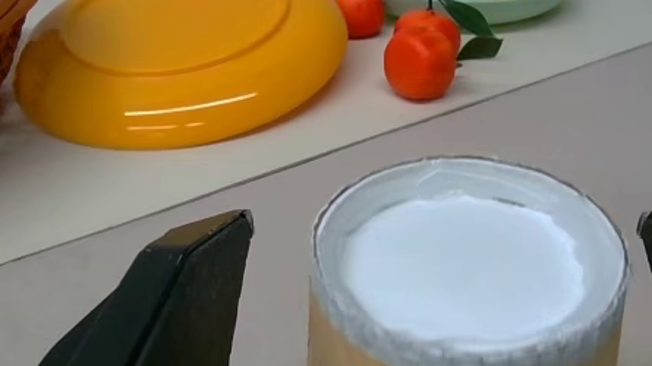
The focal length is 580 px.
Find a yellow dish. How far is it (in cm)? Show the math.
Location: (192, 53)
Opposite edges: (16, 77), (347, 30)
Size in the image = sqrt((347 - 16)^2 + (77 - 30)^2) = 334 px
Actual size ≈ 18.1 cm
Distance from the camera = focal length * actual size / size in the image = 580 * 18.1 / 334 = 31.4 cm
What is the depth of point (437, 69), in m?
0.31
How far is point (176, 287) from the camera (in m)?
0.07
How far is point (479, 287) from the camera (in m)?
0.09
